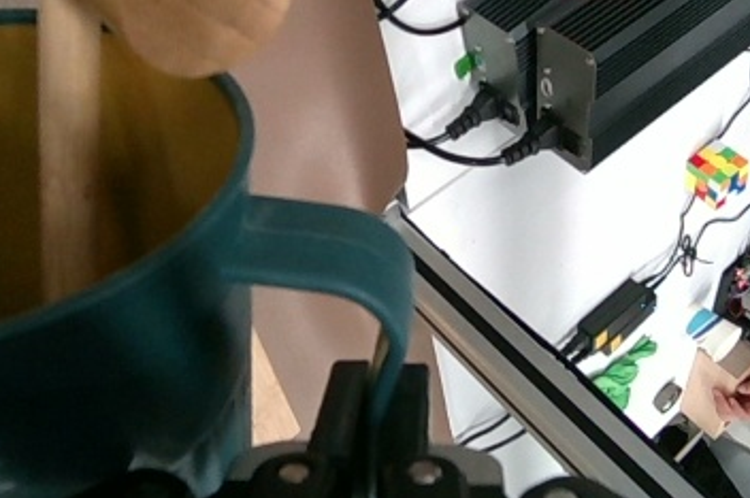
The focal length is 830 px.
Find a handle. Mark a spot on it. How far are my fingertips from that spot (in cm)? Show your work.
Where the fingertips would meet: pixel (378, 440), depth ≈ 16.4 cm
Handle: pixel (299, 245), depth ≈ 12.5 cm
Ahead = object depth - fingertip depth = 12.5 - 16.4 = -3.9 cm
Right of the fingertips ≈ -1.0 cm
Down from the fingertips ≈ -4.4 cm
Total distance = √(ahead² + right² + down²) = √((-3.9)² + (-1.0)² + (-4.4)²) = 6.0 cm
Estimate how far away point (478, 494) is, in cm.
11.9
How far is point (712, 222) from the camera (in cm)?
127.6
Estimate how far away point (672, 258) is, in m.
1.224
